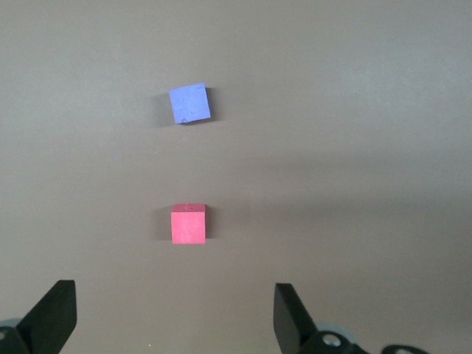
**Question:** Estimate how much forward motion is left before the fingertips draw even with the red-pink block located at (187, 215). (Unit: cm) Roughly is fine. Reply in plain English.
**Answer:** To be level with the red-pink block located at (187, 215), the gripper must still advance 43 centimeters.

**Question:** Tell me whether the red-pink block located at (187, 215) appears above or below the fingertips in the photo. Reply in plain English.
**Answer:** In the photo, the red-pink block located at (187, 215) is above the fingertips.

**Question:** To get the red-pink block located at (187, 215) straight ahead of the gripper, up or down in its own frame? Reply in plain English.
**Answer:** To aim directly at the red-pink block located at (187, 215), the end effector must shift, in its own frame, down.

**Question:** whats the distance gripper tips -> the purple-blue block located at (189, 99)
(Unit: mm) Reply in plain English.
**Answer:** The purple-blue block located at (189, 99) lies roughly 449 millimeters from the fingertips.

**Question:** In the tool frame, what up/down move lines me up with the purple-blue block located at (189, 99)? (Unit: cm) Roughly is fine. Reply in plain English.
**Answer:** For the arm to point straight at the purple-blue block located at (189, 99), its up/down shift in the tool frame is 15 centimeters up.

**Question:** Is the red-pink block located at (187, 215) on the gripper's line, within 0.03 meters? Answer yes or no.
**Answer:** no

